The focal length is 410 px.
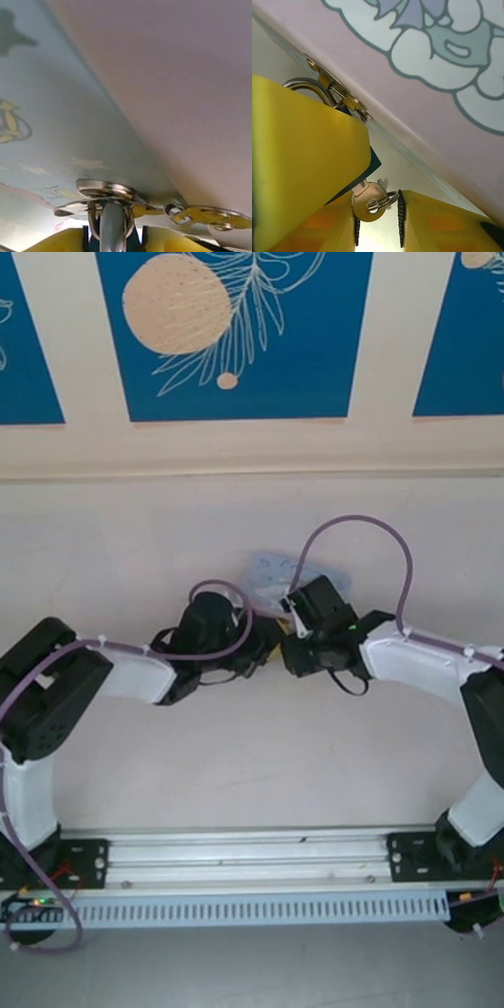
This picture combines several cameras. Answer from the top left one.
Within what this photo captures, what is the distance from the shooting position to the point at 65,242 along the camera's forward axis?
0.279 ft

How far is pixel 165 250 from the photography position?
0.267 feet

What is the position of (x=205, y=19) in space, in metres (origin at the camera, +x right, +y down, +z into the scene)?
(0.009, -0.012, 0.045)

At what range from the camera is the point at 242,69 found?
0.052 m

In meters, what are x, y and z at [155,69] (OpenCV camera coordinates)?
(0.004, -0.008, 0.055)

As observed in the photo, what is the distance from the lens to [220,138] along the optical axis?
0.227 ft

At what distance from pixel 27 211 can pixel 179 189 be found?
0.320 ft

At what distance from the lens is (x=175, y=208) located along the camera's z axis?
104mm

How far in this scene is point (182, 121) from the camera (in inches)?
2.59

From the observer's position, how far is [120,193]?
94 millimetres

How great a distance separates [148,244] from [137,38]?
0.049 metres

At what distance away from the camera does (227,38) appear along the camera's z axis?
0.155ft

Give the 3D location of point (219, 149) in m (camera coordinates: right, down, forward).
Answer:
(0.016, 0.004, 0.073)

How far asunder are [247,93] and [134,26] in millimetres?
19

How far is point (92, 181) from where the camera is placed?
9.7cm
